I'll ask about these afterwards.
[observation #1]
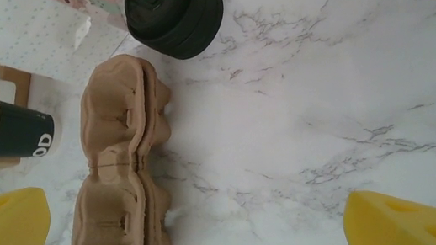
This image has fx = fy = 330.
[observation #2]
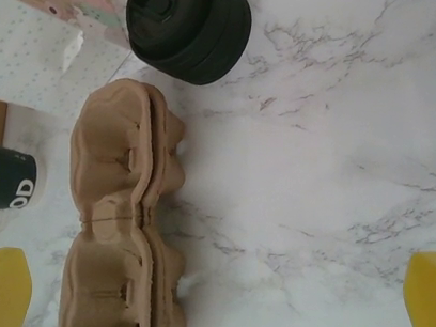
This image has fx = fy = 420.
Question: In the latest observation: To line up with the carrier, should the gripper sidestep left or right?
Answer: Left.

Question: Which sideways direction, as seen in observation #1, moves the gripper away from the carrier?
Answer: Right.

